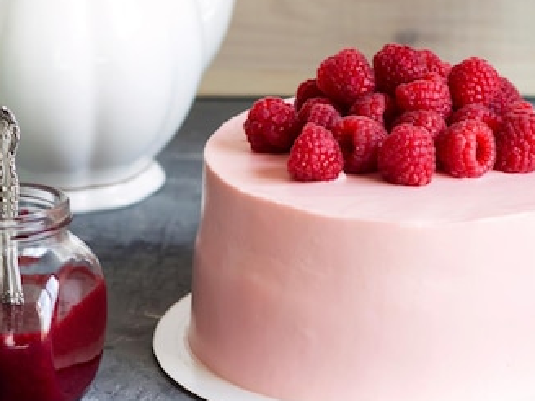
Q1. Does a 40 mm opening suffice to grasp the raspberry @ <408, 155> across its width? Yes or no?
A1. Yes

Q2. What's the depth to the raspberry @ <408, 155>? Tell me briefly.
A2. The depth of the raspberry @ <408, 155> is 890 mm.

